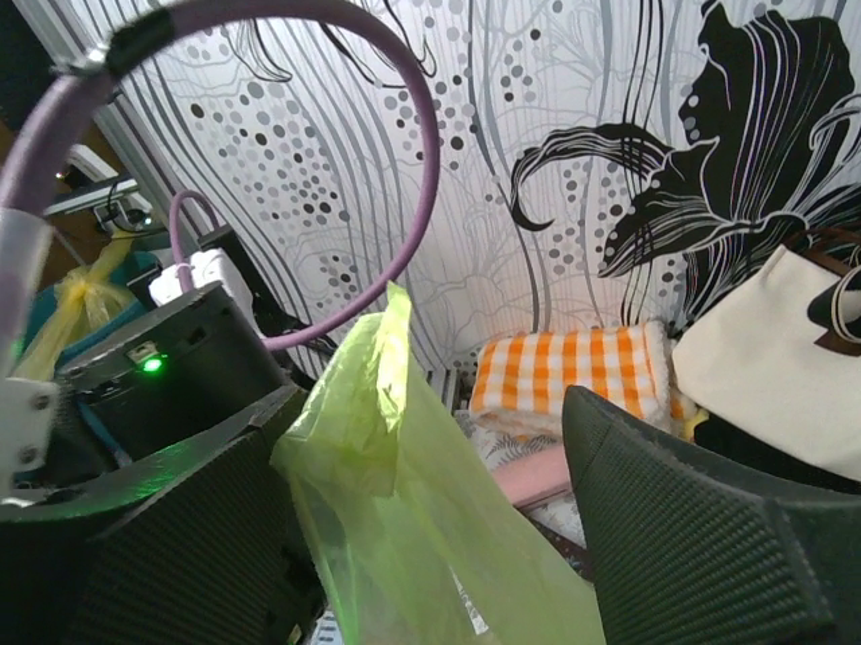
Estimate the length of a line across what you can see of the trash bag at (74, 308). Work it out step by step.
Physical span ≈ 8.4 cm
Opposite edges: (55, 287), (94, 330)
Apparent span = sqrt((94 - 55)^2 + (330 - 287)^2) = 58 px
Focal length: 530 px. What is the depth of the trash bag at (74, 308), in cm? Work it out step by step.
Depth = focal length * physical span / apparent span = 530 * 8.4 / 58 = 76.8 cm
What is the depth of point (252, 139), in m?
0.618
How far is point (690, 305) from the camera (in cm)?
71.8
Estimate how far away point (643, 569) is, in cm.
9.1
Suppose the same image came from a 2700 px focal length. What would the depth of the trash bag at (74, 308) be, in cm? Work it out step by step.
Depth = focal length * physical span / apparent span = 2700 * 8.4 / 58 = 391.0 cm
